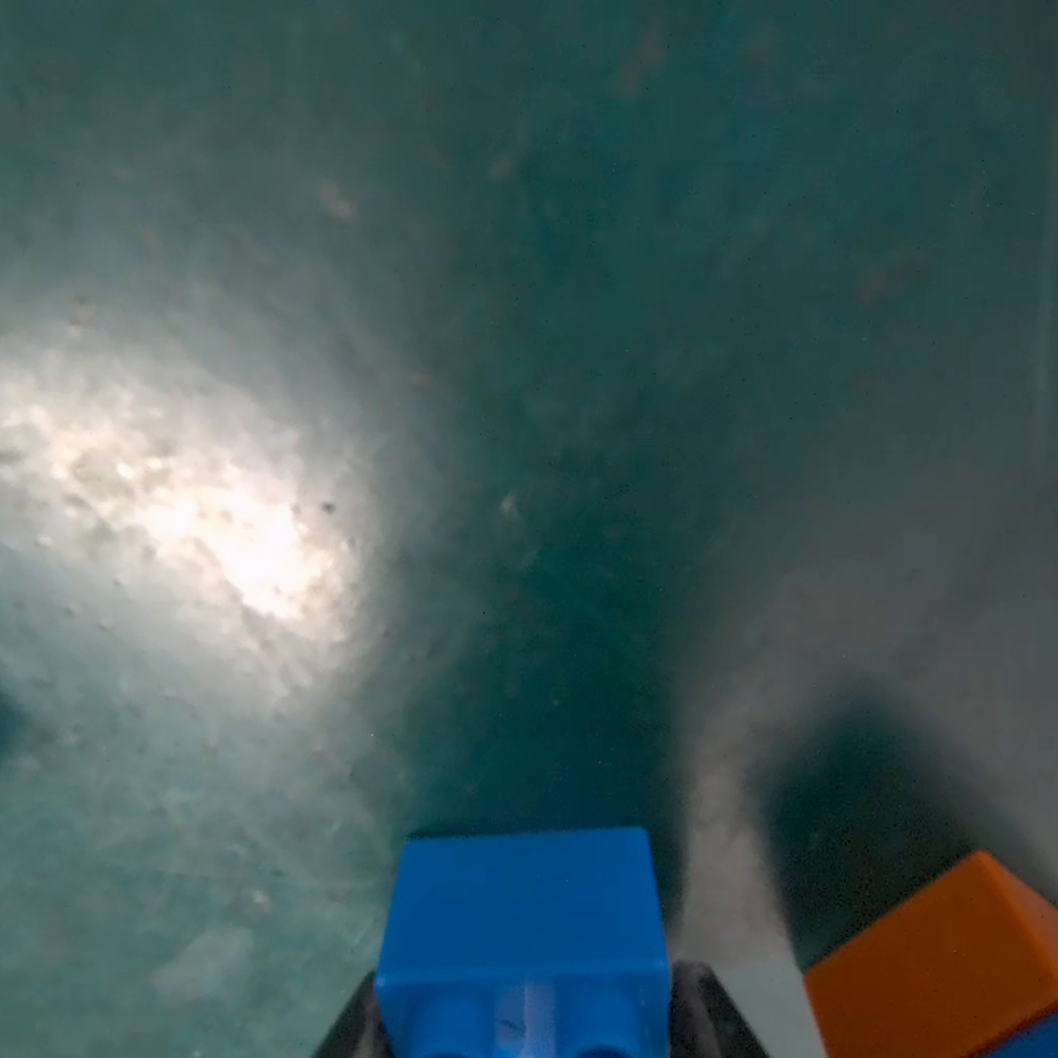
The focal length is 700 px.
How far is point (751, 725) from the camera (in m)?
0.085
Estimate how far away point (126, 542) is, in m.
0.075
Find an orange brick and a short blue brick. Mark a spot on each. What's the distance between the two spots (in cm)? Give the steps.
Orange brick: pixel (972, 961), depth ≈ 8.7 cm
Short blue brick: pixel (527, 957), depth ≈ 7.7 cm
Offset in the image plane ≈ 5.5 cm
Depth offset = 8.7 - 7.7 = 1.0 cm
Distance = sqrt(offset in the image plane^2 + depth offset^2) = sqrt(5.5^2 + 1.0^2) = 5.6 cm
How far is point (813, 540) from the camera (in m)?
0.075
